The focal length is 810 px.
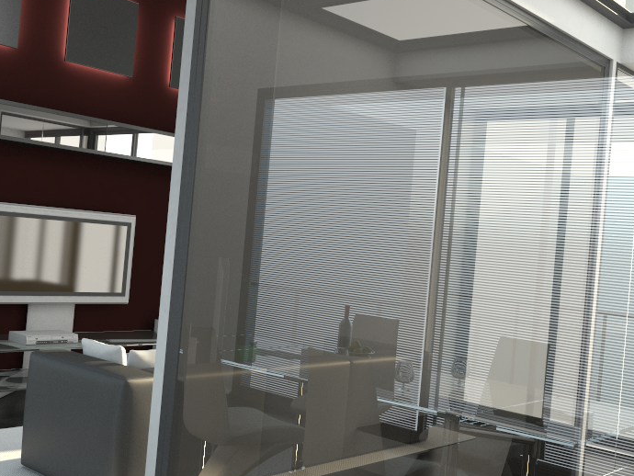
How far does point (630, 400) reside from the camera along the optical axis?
5.32 ft

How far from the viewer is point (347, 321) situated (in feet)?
6.97

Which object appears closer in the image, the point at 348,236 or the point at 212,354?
the point at 348,236

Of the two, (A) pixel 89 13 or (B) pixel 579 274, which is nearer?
(B) pixel 579 274

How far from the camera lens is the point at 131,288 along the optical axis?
25.2ft

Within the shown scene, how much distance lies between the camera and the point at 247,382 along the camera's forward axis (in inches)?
92.9

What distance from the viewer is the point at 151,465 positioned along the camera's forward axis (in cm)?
262

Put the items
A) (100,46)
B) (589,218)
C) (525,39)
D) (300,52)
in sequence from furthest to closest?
(100,46) > (300,52) > (525,39) > (589,218)

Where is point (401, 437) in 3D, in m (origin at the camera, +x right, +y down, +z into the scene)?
(0.21, 0.49, 1.99)

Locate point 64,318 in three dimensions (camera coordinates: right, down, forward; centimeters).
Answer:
(-218, 69, 709)

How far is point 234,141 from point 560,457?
1305 mm

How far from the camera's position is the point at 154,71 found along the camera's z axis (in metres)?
7.70

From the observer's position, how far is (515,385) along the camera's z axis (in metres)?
1.80

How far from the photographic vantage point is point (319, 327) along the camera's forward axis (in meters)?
2.19

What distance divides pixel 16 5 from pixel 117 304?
2.73 m

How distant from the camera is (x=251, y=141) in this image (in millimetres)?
2412

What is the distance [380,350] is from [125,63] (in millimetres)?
5975

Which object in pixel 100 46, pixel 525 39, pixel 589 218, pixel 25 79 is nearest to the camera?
pixel 589 218

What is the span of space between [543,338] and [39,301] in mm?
5735

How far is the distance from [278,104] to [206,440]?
3.37ft

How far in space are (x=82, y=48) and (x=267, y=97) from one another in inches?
205

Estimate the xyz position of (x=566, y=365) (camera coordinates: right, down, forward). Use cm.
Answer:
(53, 27, 172)

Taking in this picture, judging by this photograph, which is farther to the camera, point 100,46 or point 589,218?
point 100,46
